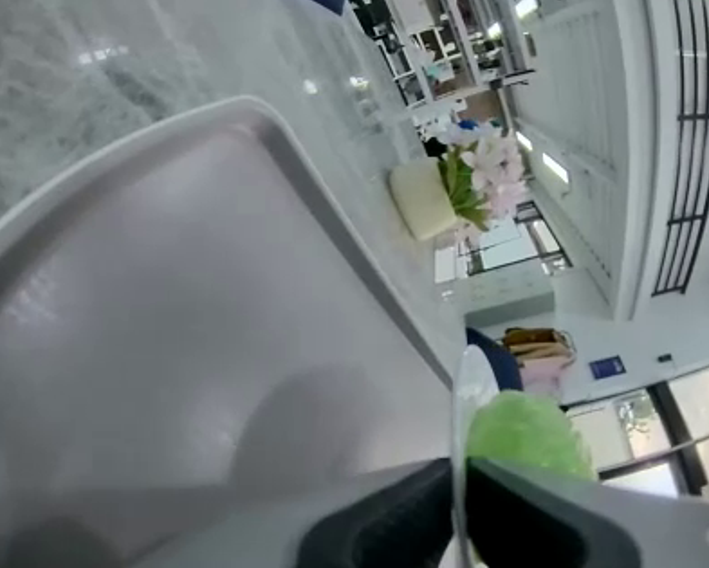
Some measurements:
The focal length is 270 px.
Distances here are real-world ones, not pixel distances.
distance from the point at x=565, y=307 to the point at x=331, y=170 is roughly 471 cm
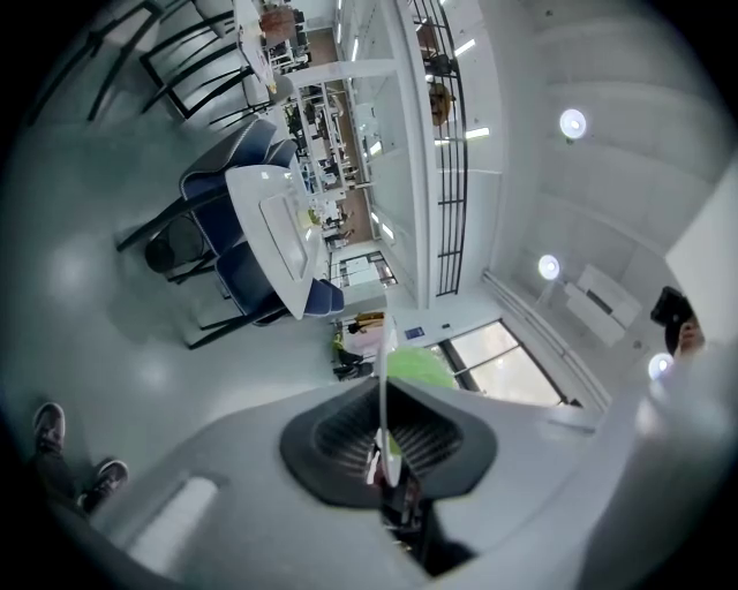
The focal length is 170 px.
distance from the point at x=261, y=193 to the point at x=396, y=178 is roughly 428 cm
